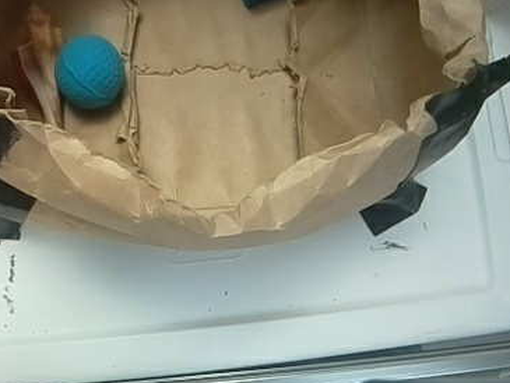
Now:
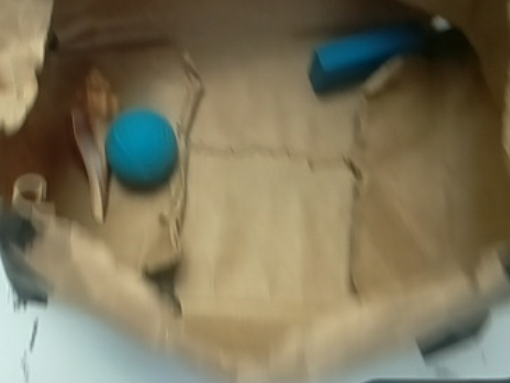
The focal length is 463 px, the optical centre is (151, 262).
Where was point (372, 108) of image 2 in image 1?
[300, 13]
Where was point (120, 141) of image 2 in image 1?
[70, 66]
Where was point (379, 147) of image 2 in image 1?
[310, 50]
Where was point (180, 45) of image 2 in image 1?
out of view
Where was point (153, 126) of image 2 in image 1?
[99, 49]
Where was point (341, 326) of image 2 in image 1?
[298, 184]
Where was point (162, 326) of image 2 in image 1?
[142, 200]
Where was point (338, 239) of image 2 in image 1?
[284, 139]
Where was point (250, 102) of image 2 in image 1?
[188, 22]
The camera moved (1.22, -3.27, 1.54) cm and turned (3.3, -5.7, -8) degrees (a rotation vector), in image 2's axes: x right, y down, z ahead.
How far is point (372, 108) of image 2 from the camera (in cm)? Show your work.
Same point in image 1: (300, 13)
Lens distortion: too large to triangulate
Depth by eye ≈ 26.0 cm
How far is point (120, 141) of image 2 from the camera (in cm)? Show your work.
Same point in image 1: (70, 66)
Lens distortion: small
Without the rotation = (70, 66) rotated by (-3.3, 5.7, 8) degrees = (143, 92)
Parallax in y = 92 - 141 = -49 px
Pixels from centre = 92 - 262 = -170 px
Depth = (focal length × move down - pixels from centre × move ahead) / parallax = (463 × (-3.27) - (-170) × 1.54) / (-49) = (-1514.01 - (-261.8)) / (-49) = -1252.21 / (-49) = 25.6 cm
